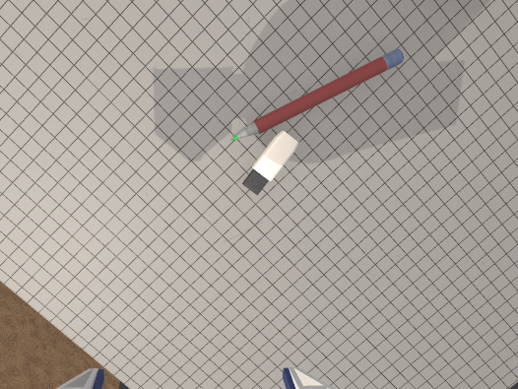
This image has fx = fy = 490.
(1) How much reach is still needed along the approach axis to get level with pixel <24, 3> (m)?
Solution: 0.155
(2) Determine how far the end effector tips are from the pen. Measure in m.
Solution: 0.198
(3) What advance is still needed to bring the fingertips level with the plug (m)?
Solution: 0.152
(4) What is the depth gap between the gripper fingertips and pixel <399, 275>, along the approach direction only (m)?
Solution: 0.164
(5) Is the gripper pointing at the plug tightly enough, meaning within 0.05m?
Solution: no
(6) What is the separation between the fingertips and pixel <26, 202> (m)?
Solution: 0.189
